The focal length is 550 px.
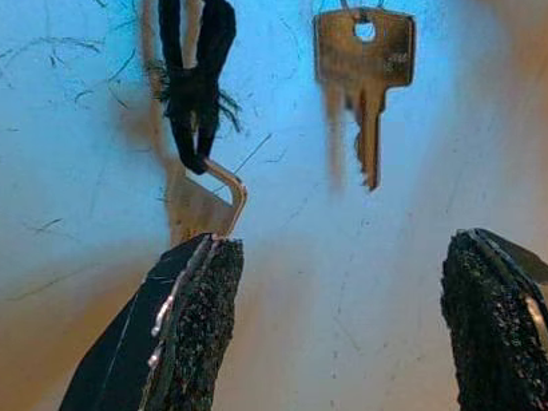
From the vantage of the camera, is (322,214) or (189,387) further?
(322,214)

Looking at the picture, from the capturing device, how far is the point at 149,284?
83 millimetres

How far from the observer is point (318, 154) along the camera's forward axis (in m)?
0.11

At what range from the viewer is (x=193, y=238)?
0.281 ft

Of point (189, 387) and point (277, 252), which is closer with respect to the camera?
point (189, 387)

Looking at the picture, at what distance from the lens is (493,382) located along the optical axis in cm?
7.5

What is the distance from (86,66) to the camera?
0.260 ft

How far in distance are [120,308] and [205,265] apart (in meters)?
0.01

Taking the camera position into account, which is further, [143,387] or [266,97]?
[266,97]

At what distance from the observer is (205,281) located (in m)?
0.09

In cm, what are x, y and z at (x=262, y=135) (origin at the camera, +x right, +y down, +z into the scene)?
(-0.2, -1.3, 10.0)

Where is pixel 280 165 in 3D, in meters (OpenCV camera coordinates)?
(0.001, -0.008, 0.104)

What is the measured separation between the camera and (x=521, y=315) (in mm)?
74

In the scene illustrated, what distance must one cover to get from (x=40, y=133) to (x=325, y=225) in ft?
0.22

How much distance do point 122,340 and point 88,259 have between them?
0.040 feet

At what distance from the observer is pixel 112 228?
0.259 ft

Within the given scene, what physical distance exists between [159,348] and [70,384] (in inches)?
0.51

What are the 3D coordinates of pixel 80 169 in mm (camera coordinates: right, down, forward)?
(-28, -5, 81)

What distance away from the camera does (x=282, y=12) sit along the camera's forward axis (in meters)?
0.10

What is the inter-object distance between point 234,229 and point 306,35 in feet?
0.13

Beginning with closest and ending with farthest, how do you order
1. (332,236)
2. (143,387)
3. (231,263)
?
(143,387)
(231,263)
(332,236)

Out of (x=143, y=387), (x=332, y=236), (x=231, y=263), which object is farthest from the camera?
(x=332, y=236)
